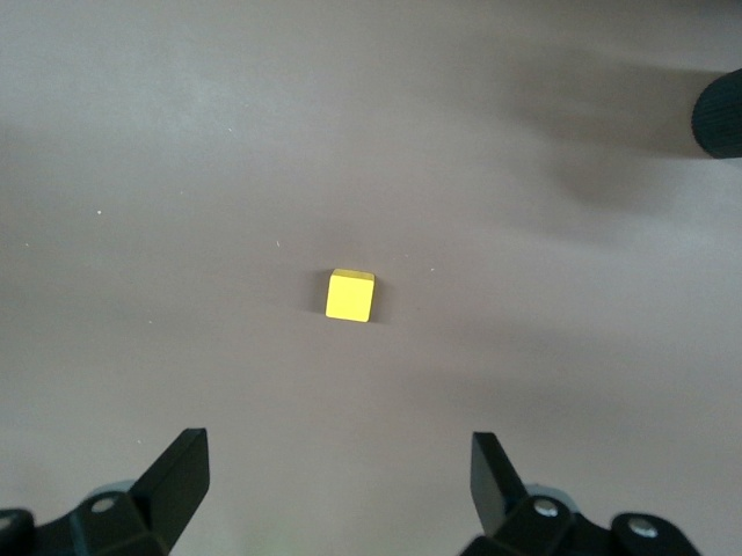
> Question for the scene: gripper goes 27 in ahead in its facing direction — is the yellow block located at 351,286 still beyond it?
No
